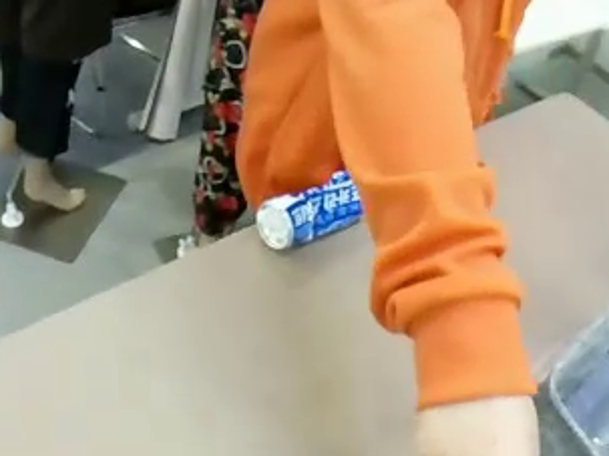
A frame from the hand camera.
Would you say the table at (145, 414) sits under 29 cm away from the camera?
No

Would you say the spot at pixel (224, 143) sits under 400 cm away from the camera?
Yes

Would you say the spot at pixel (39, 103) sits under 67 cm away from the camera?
No

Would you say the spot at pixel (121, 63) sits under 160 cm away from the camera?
No

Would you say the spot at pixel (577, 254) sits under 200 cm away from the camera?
Yes

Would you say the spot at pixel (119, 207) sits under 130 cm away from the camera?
No

